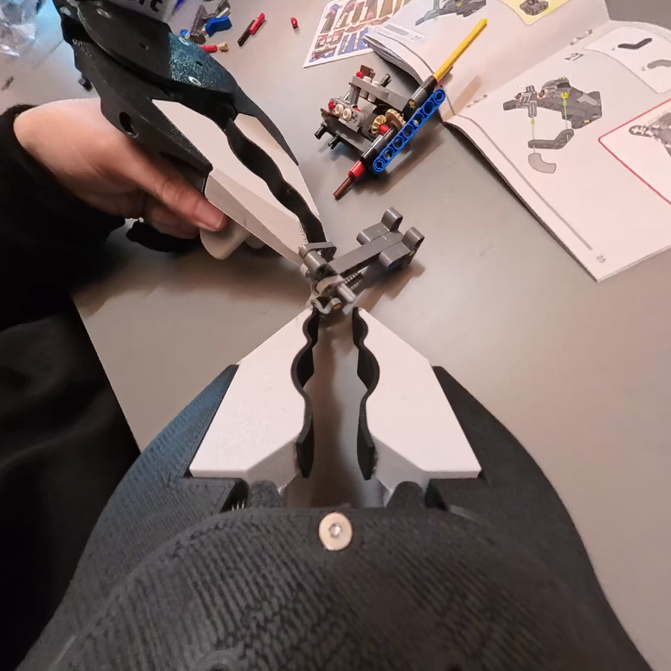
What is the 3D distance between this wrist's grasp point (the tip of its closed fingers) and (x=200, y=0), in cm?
50.2

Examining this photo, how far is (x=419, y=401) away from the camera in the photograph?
0.08 m

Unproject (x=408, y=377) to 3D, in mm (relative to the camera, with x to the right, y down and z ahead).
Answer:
(23, 13, 89)

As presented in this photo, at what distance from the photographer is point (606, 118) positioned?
14.5cm

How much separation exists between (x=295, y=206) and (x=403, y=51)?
0.482 feet

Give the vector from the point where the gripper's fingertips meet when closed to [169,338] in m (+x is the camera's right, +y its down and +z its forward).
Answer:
(-0.119, 0.017, 0.050)

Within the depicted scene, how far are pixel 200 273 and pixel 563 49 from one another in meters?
0.27

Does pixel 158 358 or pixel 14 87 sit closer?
pixel 158 358

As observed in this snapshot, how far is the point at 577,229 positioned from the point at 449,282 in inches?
2.44

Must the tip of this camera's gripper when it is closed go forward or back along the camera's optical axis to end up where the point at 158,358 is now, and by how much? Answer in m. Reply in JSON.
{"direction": "forward", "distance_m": 0.047}

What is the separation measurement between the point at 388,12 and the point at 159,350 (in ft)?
1.08

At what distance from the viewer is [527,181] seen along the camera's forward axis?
149 millimetres

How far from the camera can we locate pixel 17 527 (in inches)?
5.56

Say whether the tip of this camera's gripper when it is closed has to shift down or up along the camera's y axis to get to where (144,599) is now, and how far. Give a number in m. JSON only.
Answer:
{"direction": "down", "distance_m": 0.054}

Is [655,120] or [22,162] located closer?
[655,120]

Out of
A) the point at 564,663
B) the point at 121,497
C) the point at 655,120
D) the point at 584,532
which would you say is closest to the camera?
the point at 564,663

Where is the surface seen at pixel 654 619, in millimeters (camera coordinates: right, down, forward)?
(104, 93, 92)

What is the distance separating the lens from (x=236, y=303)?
192mm

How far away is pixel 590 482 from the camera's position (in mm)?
108

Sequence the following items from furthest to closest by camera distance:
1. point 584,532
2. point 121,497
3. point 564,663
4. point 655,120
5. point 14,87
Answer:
1. point 14,87
2. point 655,120
3. point 584,532
4. point 121,497
5. point 564,663

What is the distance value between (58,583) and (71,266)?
227mm

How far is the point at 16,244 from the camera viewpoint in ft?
0.66

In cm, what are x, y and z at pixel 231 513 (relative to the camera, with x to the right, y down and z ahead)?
(-1.9, 3.3, 5.2)

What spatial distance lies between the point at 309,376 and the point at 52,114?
0.670 ft

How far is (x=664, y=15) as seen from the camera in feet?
0.51

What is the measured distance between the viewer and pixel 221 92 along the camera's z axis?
6.13 inches
